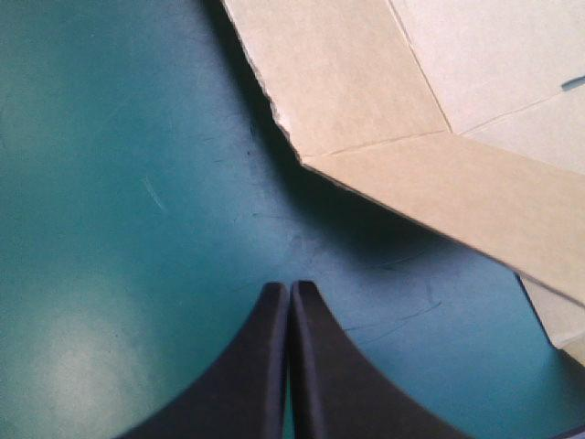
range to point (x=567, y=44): 221 mm
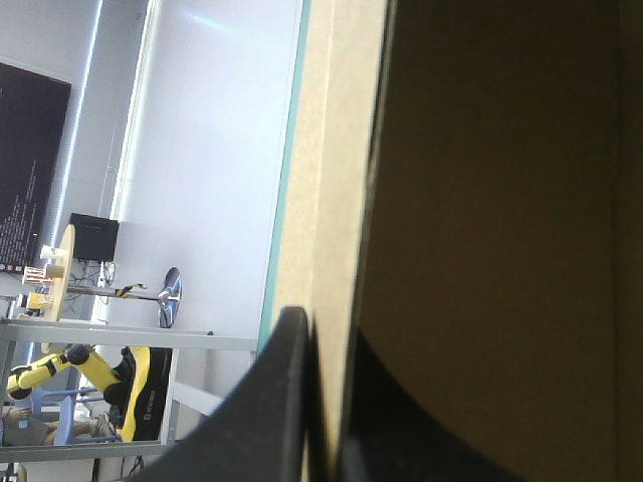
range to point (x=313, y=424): 85 mm
